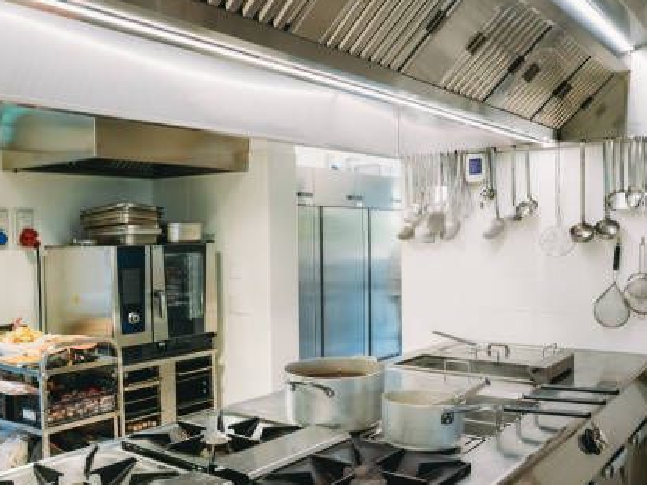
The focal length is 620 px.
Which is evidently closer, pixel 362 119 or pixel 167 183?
pixel 362 119

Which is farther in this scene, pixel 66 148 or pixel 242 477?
pixel 66 148

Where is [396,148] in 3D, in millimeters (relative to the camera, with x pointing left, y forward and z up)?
(-383, 3208, 485)

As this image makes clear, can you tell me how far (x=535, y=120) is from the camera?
2.43m

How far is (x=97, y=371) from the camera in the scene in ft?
11.3

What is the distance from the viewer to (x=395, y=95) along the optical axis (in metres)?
1.65

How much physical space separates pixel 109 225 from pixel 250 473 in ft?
9.71

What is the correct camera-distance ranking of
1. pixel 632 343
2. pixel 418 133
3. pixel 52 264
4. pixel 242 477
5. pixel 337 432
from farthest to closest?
pixel 52 264, pixel 418 133, pixel 632 343, pixel 337 432, pixel 242 477

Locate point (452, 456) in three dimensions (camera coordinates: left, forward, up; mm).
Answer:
(-312, 1458, -515)

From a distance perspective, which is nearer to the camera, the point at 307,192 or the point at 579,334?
the point at 579,334

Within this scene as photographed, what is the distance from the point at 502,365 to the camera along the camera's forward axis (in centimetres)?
227

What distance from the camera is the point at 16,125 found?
380cm

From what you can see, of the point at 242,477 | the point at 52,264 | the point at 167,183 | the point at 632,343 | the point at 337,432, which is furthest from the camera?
the point at 167,183

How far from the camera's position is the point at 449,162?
3112 millimetres

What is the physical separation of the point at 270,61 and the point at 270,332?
2.98m

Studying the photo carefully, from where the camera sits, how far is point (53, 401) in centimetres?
320

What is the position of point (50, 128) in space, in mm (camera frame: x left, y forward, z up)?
(1491, 3544, 622)

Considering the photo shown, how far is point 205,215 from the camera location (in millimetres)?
4538

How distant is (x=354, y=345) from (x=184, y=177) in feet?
6.00

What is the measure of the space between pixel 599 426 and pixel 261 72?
1709mm

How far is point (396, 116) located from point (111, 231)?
1993mm

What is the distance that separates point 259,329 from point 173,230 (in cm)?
86

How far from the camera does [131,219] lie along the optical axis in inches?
154
